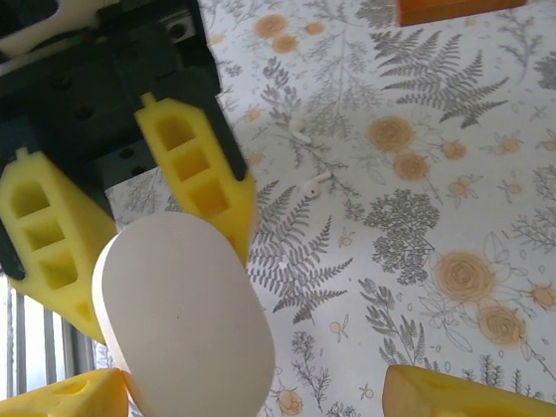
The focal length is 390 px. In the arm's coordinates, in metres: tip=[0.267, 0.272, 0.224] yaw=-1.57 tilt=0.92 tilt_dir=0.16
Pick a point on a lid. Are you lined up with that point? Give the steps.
Lid: pixel (184, 323)
Going straight down, the gripper lands at: (260, 388)
Gap right in the image ≈ -0.017 m
Gap up in the image ≈ 0.014 m
Image right, in the arm's axes = (cos(yaw), sin(yaw)) = (cos(-1.57), sin(-1.57)) = (0.001, -1.000)
Image up, in the arm's axes = (-sin(yaw), cos(yaw)) = (1.000, 0.001)
Move = gap right × image right + gap up × image up = -0.017 × (0.001, -1.000) + 0.014 × (1.000, 0.001) = (0.014, 0.017) m
New position = tip + move = (0.267, 0.272) + (0.014, 0.017) = (0.281, 0.289) m
Length of the move = √(0.014² + 0.017²) = 0.022 m
Lined up (within 0.02 m)? 0.022 ≥ 0.02, so no
